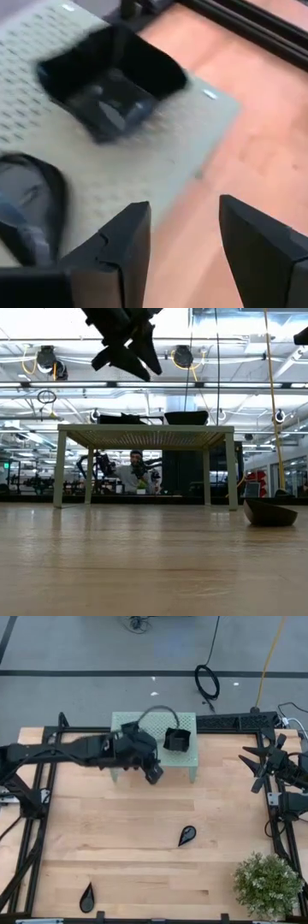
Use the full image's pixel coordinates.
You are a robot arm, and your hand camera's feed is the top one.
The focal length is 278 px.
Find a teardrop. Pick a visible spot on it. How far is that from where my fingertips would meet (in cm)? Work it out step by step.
Where the fingertips would meet: at (182, 205), depth ≈ 11.0 cm
Teardrop: at (21, 199), depth ≈ 16.9 cm
Forward = object depth − fingertip depth = 16.9 − 11.0 = 5.9 cm
Right of the fingertips ≈ -9.3 cm
Down from the fingertips ≈ 0.7 cm
Straight-line distance = √(forward² + right² + down²) = √(5.9² + (-9.3)² + 0.7²) = 11.0 cm
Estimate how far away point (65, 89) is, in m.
0.215
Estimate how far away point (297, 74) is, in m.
0.491
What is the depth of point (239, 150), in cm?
40.4
